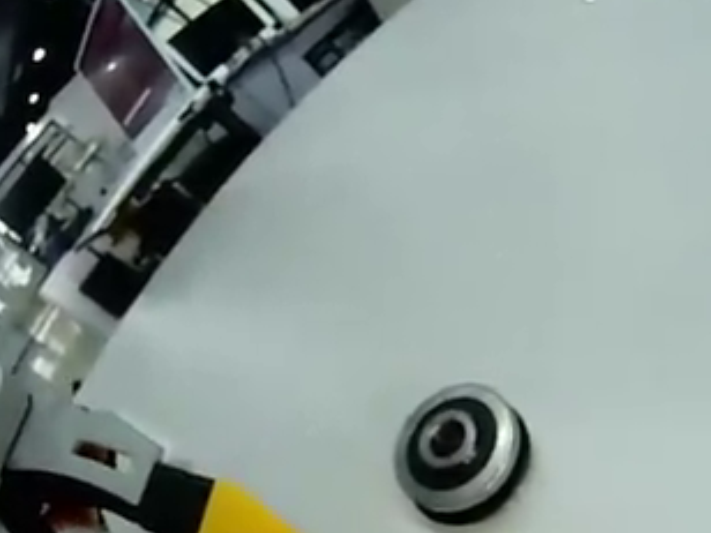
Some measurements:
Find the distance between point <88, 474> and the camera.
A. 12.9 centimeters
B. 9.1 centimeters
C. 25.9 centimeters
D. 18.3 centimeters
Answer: A.
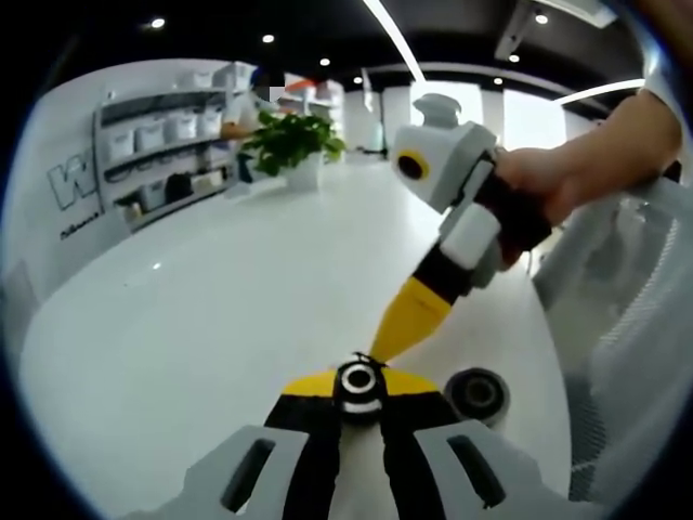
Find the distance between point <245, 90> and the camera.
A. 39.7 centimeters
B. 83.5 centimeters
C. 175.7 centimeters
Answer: C.
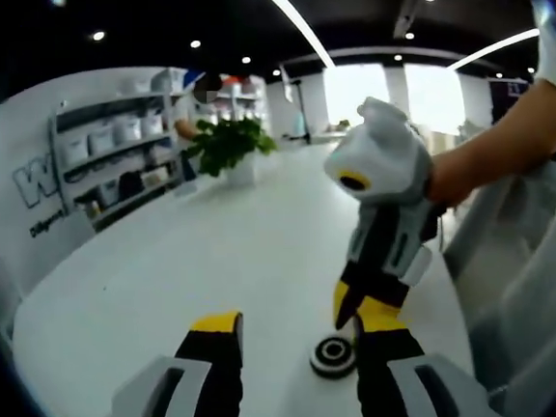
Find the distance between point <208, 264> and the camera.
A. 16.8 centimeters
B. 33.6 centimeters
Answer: B.
